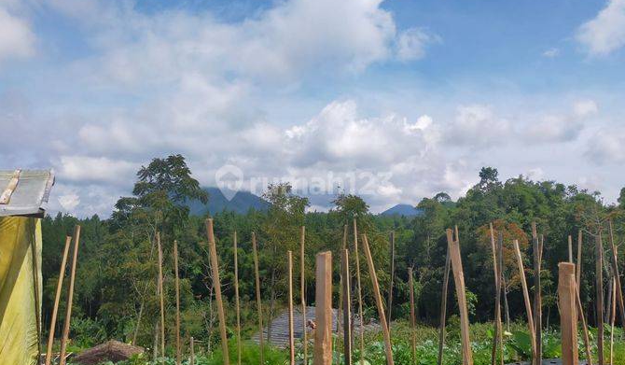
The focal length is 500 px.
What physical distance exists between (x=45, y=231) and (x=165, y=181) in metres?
19.1

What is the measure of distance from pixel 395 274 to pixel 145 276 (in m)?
14.0

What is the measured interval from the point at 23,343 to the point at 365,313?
12200 millimetres

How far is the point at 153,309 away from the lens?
10.7 metres

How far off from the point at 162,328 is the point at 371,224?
9602 millimetres

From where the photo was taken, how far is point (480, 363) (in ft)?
19.7

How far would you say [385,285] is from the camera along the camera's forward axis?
1447 centimetres

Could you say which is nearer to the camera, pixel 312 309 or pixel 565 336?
pixel 565 336

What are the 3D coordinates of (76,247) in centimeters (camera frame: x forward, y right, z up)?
(233, -111, -31)

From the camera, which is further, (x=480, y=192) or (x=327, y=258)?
(x=480, y=192)

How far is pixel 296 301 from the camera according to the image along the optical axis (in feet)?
48.1

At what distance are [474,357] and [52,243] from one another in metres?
25.5

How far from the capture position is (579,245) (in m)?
3.56

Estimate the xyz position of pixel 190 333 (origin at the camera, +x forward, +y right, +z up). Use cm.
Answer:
(1479, -364, -451)

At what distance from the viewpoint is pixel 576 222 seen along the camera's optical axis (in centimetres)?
1665

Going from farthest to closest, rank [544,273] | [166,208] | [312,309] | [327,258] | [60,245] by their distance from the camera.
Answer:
[60,245], [312,309], [544,273], [166,208], [327,258]

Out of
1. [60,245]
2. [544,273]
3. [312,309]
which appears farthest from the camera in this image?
[60,245]

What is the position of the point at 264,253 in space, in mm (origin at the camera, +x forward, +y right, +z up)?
(15373, -1489, -2197)

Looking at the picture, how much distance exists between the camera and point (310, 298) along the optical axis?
22027 millimetres

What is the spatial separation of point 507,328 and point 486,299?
42.4 ft

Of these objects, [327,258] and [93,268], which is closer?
[327,258]

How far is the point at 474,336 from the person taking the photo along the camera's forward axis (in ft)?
34.2

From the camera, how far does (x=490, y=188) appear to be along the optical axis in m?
25.5
